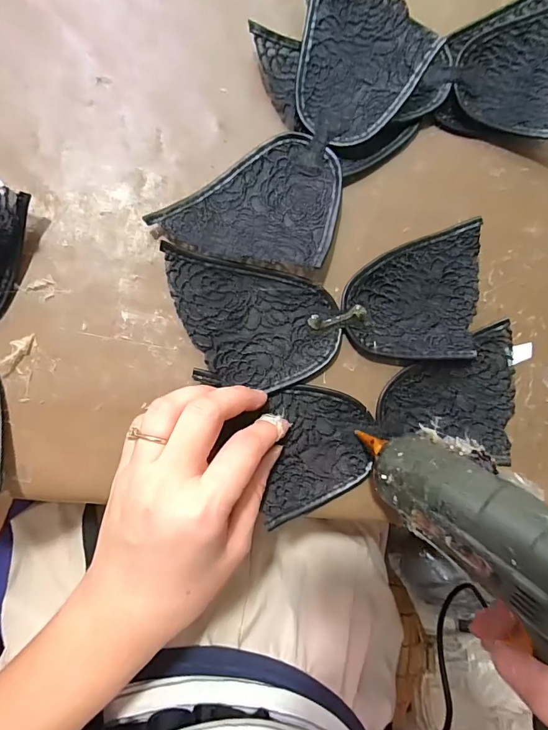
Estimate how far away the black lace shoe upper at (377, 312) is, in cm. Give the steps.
Edge pixels: (177, 314), (478, 292)
Actual size ≈ 19.5 cm
Size in pixels = sqrt((478 - 177)^2 + (314 - 292)^2) = 302 px
Focal length ≈ 410 px
Depth = focal length * actual size / size in pixels = 410 * 19.5 / 302 = 26.5 cm
